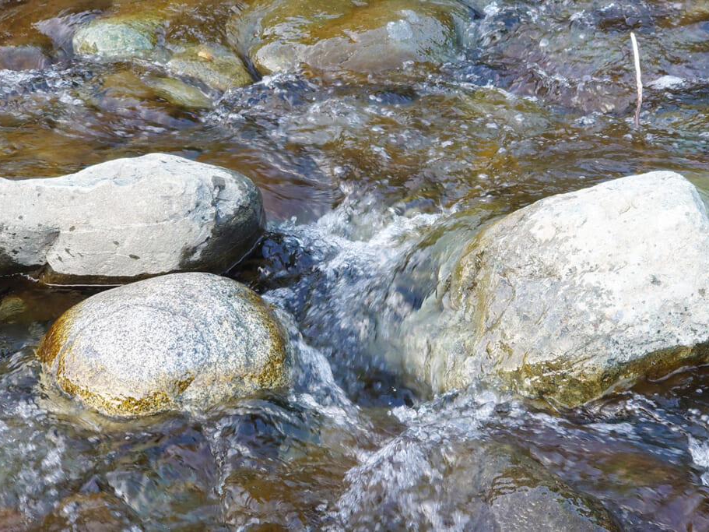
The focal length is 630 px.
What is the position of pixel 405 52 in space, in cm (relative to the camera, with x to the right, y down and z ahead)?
(68, -283, 832)

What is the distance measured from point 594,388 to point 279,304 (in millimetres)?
2505

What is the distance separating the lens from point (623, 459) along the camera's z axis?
344cm

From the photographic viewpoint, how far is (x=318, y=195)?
613cm

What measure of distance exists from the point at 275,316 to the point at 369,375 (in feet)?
2.66

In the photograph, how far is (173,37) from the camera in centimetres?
890

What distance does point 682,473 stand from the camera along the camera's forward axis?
131 inches

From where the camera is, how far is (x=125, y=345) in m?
3.90

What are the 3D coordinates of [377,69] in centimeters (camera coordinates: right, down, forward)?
(30, -254, 814)

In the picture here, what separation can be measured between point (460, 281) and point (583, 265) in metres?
0.91

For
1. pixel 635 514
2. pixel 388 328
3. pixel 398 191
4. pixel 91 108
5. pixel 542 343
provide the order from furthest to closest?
pixel 91 108
pixel 398 191
pixel 388 328
pixel 542 343
pixel 635 514

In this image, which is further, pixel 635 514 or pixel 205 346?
pixel 205 346

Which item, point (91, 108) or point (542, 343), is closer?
point (542, 343)

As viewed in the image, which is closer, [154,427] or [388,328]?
[154,427]

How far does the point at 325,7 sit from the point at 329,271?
5.40 metres

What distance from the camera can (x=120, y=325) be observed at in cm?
400

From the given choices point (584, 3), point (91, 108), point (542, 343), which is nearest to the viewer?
point (542, 343)

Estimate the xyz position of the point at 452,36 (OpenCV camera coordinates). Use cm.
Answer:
(137, -321, 875)

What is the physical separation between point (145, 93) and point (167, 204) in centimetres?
366

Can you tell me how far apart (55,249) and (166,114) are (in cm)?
306

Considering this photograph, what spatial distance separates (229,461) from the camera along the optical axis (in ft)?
12.3

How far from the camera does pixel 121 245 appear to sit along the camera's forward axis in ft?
15.7

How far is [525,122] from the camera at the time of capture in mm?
7086
